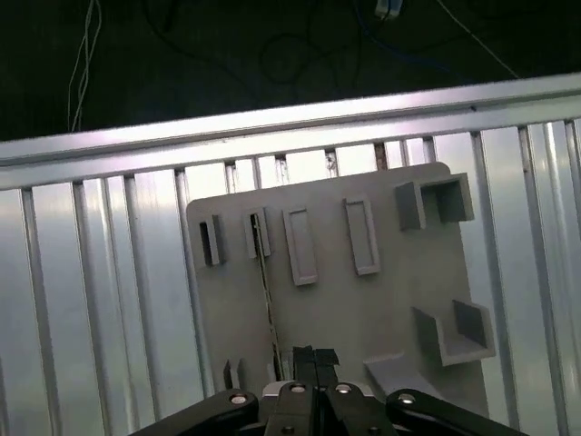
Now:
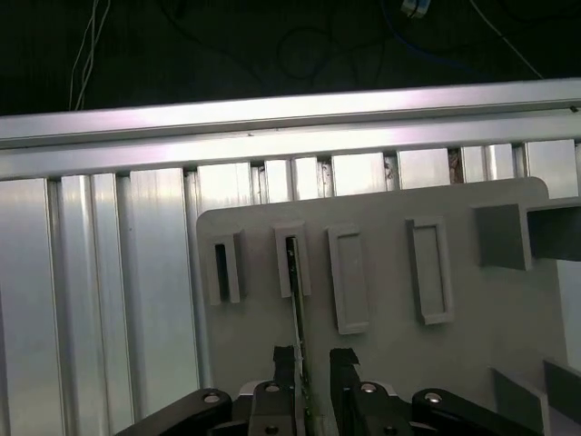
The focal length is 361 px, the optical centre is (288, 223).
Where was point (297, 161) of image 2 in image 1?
[259, 159]
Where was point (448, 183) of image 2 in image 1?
[375, 169]
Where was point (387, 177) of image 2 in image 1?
[330, 168]
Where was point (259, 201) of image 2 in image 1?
[233, 191]
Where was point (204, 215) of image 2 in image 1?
[191, 203]
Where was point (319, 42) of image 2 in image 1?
[298, 47]
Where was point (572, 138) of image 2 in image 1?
[469, 131]
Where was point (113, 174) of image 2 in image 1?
[121, 177]
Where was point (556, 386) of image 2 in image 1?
[459, 316]
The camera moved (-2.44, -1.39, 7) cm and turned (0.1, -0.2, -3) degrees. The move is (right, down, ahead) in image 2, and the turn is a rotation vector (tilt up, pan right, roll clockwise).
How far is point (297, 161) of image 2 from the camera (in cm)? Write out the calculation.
In image 1: (259, 159)
Lens distortion: small
Without the rotation = (259, 159) rotated by (-0.1, 0.2, 3) degrees = (264, 158)
Disparity in x = 264 − 297 = -33 px
Pixels from centre = 264 − 288 = -24 px
Depth = (focal length × move right − pixels from centre × move ahead) / disparity = (361 × (-2.44) − (-24) × 7) / (-33) = (-880.84 − (-168)) / (-33) = -712.84 / (-33) = 21.6 cm
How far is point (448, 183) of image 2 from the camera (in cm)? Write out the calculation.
In image 1: (375, 169)
Lens distortion: small
Without the rotation = (375, 169) rotated by (-0.1, 0.2, 3) degrees = (379, 174)
Disparity in x = 379 − 448 = -69 px
Pixels from centre = 379 − 288 = 91 px
Depth = (focal length × move right − pixels from centre × move ahead) / disparity = (361 × (-2.44) − 91 × 7) / (-69) = (-880.84 − 637) / (-69) = -1517.84 / (-69) = 22.0 cm
